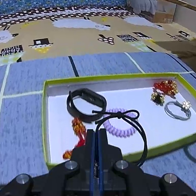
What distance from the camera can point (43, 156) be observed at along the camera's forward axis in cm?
18.3

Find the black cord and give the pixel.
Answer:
(145,134)

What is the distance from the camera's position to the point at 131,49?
0.63 m

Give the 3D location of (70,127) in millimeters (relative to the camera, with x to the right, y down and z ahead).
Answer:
(-39, 43, 222)

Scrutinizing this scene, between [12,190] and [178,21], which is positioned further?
[178,21]

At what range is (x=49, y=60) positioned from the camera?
363mm

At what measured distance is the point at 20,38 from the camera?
64.8 centimetres

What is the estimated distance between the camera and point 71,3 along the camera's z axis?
3.842 feet

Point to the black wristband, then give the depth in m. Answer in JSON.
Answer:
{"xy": [86, 105], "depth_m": 0.259}

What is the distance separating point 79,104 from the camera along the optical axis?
25.9 centimetres

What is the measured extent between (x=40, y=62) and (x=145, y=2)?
1.21 meters

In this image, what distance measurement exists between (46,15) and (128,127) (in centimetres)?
109.8

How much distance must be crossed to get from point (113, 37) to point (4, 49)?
20.37 inches

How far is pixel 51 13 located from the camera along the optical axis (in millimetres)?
1048

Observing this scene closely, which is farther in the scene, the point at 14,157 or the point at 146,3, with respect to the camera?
the point at 146,3

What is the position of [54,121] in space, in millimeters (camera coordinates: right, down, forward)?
(-65, 35, 228)

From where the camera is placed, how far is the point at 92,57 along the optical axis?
1.271ft

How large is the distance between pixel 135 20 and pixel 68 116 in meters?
1.14
